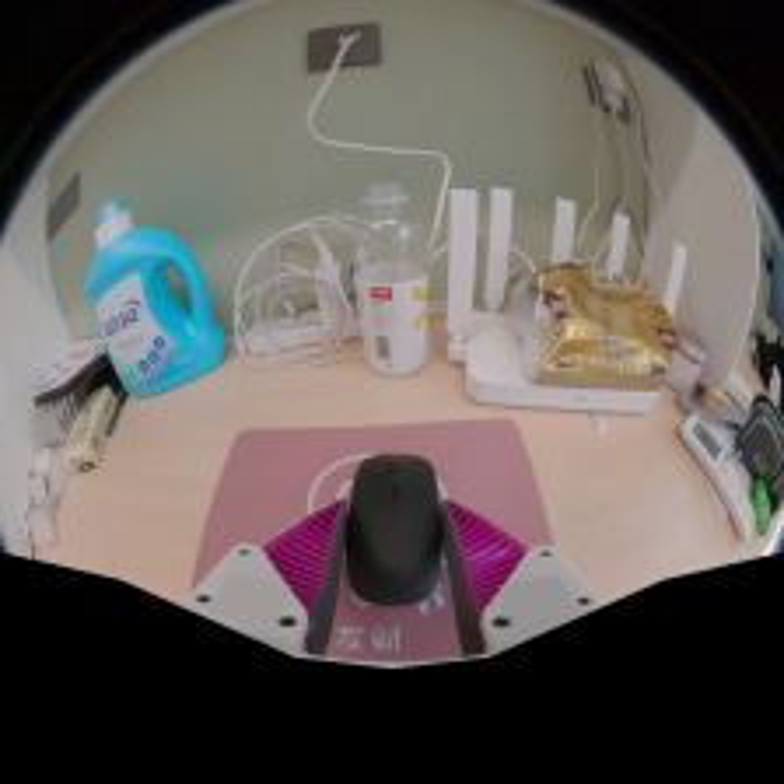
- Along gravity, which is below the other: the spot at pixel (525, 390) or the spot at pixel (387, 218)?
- the spot at pixel (525, 390)
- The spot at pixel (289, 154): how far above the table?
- 0.241 m
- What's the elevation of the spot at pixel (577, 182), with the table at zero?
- 0.210 m
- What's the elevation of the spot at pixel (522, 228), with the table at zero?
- 0.125 m
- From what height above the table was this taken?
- 0.202 m
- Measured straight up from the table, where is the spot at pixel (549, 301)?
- 0.098 m
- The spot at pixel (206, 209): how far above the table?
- 0.199 m
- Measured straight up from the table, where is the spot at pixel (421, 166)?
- 0.203 m
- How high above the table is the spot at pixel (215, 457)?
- 0.000 m
